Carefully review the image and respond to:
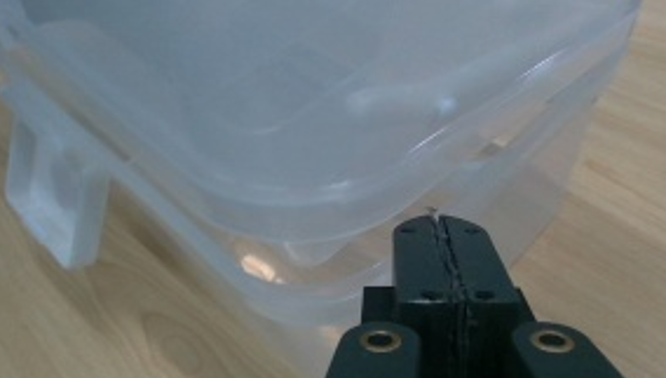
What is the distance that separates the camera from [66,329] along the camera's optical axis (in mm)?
262

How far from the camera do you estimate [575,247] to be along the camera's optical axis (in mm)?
247

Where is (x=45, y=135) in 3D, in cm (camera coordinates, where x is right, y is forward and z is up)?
(-10.9, 21.1, 2.0)

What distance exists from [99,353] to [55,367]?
0.020 m

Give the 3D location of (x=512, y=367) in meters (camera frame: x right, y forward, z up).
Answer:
(0.026, 0.070, -0.026)

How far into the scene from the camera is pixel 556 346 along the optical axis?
6.8 centimetres

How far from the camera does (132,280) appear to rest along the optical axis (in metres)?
0.276

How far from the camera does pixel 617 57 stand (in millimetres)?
199

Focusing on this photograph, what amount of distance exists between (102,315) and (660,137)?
0.326 metres

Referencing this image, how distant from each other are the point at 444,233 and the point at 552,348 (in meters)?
0.054

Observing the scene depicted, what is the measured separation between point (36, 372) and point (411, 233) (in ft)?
0.705

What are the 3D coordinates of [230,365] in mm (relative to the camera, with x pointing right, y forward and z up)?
(-46, 235, -81)

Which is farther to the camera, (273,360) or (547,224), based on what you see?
(547,224)

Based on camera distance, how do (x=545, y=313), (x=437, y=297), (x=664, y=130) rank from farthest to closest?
(x=664, y=130) → (x=545, y=313) → (x=437, y=297)

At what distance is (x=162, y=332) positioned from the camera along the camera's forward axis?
252 millimetres

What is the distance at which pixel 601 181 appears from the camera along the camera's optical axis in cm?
27.3

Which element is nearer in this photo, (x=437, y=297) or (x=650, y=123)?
(x=437, y=297)

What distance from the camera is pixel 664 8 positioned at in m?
0.377

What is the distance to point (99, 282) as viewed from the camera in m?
0.279

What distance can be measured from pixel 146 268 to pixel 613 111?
0.292 metres

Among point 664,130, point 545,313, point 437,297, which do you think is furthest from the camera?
point 664,130

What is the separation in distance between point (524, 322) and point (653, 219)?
22.0cm

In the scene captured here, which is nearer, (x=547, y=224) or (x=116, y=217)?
(x=547, y=224)
